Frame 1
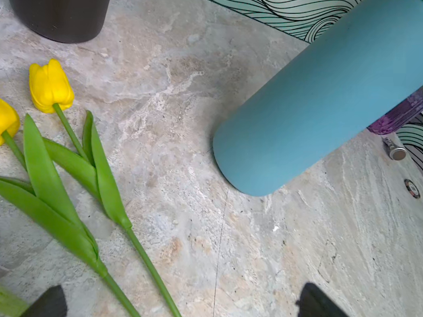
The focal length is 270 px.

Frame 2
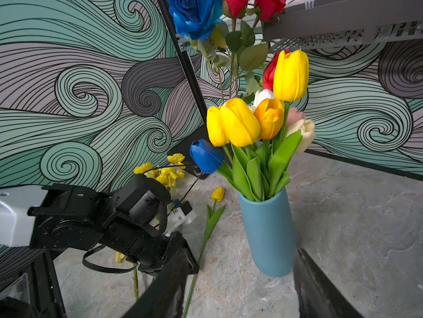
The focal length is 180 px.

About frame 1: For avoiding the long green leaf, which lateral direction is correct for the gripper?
Right.

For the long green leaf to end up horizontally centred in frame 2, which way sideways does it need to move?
Left.

